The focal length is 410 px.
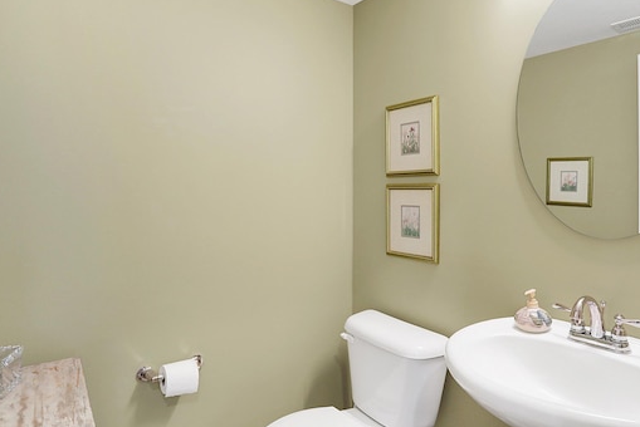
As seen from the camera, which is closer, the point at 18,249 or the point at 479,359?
the point at 479,359

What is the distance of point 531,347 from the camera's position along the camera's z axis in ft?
4.12

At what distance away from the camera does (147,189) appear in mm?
1623

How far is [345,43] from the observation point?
2.13 meters

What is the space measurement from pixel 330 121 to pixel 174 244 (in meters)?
0.98

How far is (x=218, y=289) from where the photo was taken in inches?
71.1

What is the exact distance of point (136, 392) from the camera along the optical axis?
1.64 meters

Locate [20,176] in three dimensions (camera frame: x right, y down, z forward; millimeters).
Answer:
(-997, -126, 1395)

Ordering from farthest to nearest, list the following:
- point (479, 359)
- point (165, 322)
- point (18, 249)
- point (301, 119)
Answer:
point (301, 119), point (165, 322), point (18, 249), point (479, 359)

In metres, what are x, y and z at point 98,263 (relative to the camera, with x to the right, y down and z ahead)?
(-0.81, 0.18, 1.54)

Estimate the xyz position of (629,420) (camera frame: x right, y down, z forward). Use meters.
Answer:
(0.60, 0.40, 0.79)

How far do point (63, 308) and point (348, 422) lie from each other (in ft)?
3.74

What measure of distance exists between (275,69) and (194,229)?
83 centimetres

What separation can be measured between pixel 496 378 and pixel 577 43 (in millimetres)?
1068

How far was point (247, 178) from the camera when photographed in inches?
73.1

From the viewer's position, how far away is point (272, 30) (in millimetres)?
1890

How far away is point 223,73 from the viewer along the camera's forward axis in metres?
1.77

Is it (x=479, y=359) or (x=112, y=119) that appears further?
(x=112, y=119)

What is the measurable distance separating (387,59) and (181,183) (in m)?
1.12

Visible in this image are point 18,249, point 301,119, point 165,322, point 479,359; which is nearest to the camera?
point 479,359

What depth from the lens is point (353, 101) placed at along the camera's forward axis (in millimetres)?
2170

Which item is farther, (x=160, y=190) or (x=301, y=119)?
(x=301, y=119)

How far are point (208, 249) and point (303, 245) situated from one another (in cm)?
48
